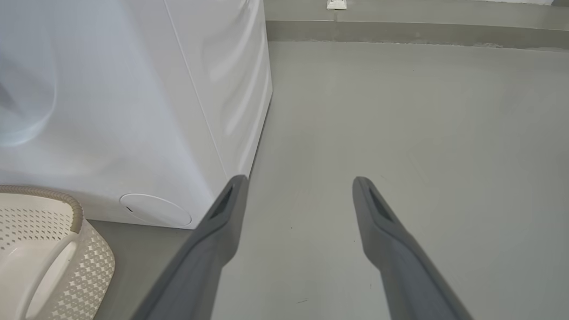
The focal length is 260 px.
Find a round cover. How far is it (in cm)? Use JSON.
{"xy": [153, 209], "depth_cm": 39.0}
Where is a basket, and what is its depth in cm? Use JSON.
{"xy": [92, 265], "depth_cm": 35.0}
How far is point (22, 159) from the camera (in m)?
0.326
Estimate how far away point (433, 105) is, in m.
0.638
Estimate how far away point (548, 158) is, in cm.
51.2
